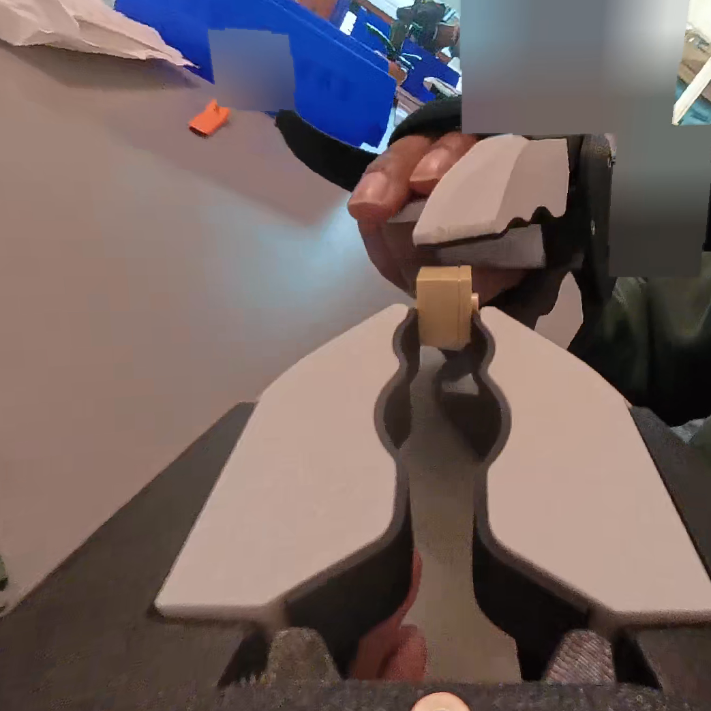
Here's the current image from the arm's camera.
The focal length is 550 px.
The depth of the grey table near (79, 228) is 310 mm.
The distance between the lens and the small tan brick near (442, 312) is 129 mm.
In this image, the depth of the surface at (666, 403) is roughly 400 mm.
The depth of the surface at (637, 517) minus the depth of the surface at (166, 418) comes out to -169 mm.
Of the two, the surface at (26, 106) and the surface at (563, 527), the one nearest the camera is the surface at (563, 527).
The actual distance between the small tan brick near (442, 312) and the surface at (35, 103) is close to 373 mm.
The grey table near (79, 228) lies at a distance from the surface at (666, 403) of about 408 mm.
